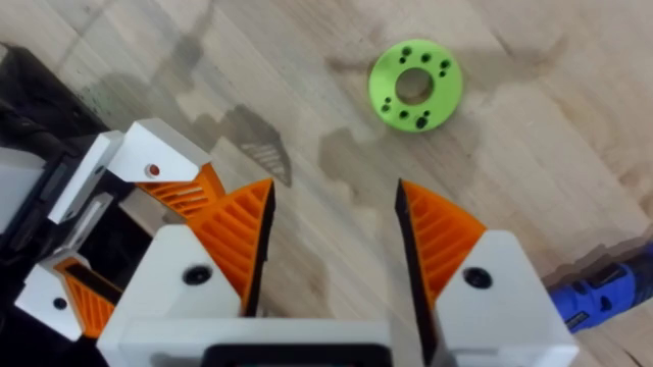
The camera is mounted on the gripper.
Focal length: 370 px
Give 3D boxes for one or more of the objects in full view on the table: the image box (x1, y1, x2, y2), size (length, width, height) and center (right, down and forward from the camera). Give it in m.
green round disc: [368, 40, 462, 133]; [0.088, 0.084, 0.021]; [0.087, -0.097, 0.370] m

